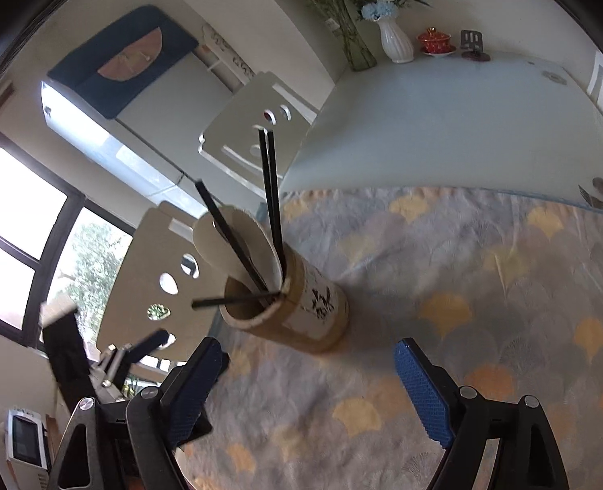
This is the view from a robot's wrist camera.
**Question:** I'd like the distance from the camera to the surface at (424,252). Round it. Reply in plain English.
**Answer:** About 27 centimetres.

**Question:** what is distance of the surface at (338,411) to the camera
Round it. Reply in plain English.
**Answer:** That's 22 centimetres.

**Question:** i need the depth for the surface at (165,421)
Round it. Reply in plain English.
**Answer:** 6 centimetres or so.

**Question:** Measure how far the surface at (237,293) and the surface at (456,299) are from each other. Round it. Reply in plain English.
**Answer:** Estimated: 23 centimetres.

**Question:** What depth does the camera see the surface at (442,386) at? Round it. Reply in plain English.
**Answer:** 7 centimetres.

